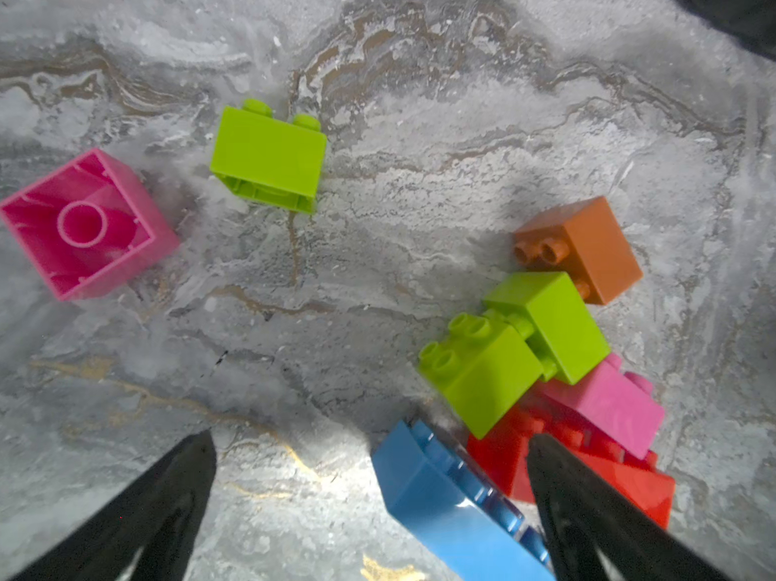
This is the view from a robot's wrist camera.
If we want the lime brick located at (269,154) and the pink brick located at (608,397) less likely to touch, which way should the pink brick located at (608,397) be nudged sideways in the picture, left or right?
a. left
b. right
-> b. right
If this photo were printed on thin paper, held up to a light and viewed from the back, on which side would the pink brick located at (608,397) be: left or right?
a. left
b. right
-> a. left
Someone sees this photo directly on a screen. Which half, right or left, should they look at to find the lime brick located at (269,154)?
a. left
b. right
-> a. left
